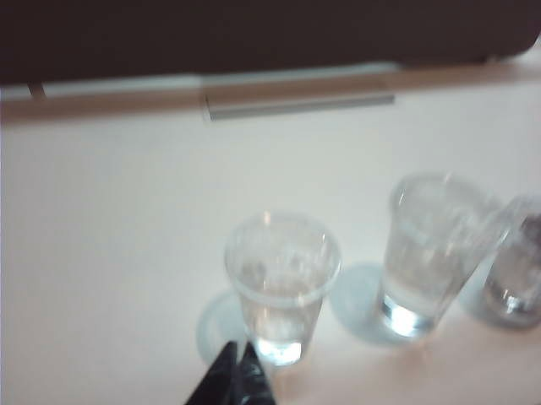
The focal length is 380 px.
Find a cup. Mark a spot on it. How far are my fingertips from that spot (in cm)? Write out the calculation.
Where the fingertips would meet: at (240, 356), depth ≈ 9.5 cm
Cup: at (282, 255), depth ≈ 31.5 cm
Ahead = object depth - fingertip depth = 31.5 - 9.5 = 22.0 cm
Right of the fingertips ≈ 1.3 cm
Down from the fingertips ≈ 0.5 cm
Straight-line distance = √(ahead² + right² + down²) = √(22.0² + 1.3² + 0.5²) = 22.0 cm
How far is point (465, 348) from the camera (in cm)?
39.3
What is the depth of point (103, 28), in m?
0.691
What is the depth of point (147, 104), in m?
0.743
